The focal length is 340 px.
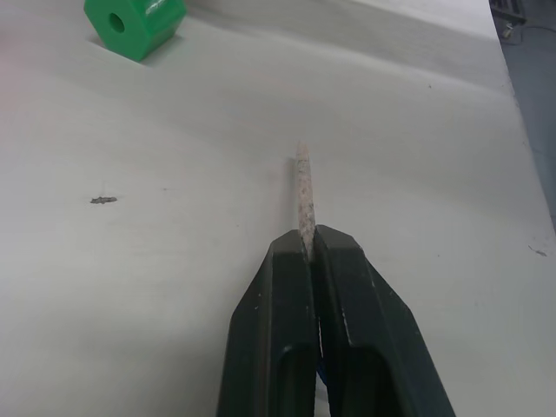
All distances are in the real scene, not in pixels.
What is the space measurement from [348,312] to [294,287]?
0.036ft

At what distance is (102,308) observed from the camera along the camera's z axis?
3.77 inches

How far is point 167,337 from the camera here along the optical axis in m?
0.094

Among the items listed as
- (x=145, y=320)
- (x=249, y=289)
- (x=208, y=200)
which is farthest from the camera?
(x=208, y=200)

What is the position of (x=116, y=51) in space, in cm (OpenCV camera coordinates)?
(-7.2, -6.9, 15.1)

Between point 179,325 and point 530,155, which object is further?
point 530,155

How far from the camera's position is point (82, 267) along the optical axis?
102 millimetres

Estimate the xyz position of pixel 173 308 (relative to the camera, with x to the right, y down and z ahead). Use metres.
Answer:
(-0.030, 0.029, 0.098)

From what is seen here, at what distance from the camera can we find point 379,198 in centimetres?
13.4

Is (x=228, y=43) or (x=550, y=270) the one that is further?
(x=228, y=43)

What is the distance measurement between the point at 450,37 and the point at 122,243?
25.1 centimetres

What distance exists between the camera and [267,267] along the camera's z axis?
0.073 meters

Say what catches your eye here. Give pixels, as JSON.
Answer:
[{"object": "lace", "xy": [303, 196]}]

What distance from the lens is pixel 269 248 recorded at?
3.17 inches

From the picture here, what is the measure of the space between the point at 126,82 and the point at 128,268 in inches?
3.60

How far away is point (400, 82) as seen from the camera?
191 mm

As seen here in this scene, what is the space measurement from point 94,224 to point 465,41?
10.29 inches

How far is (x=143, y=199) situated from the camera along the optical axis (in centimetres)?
11.8
